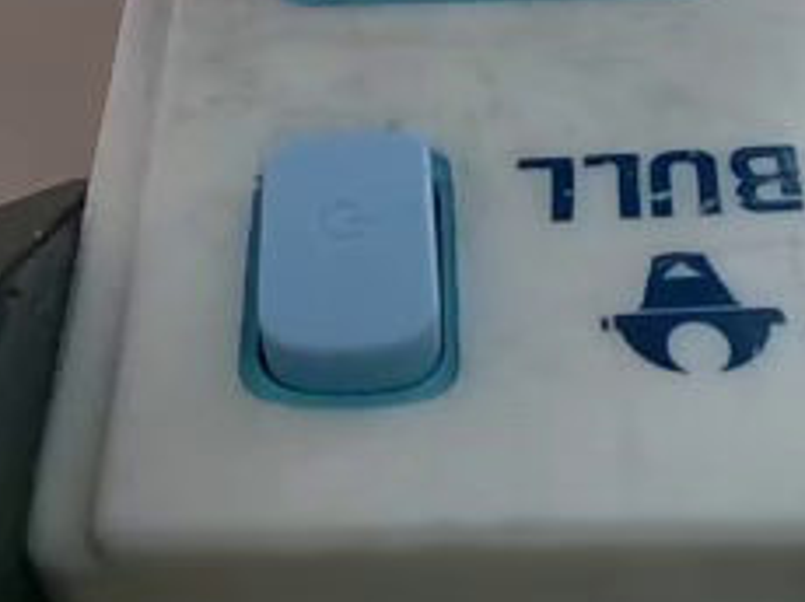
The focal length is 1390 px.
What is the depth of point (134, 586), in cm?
7.7
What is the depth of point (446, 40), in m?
0.10
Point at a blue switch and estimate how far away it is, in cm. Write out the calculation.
Pixel: (348, 260)
Edges: (257, 262), (442, 262)
Size in pixels = 442 − 257 = 185 px
Real size ≈ 1.1 cm
Depth = focal length × real size / size in pixels = 1390 × 1.1 / 185 = 8.3 cm
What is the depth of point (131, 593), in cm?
7.8
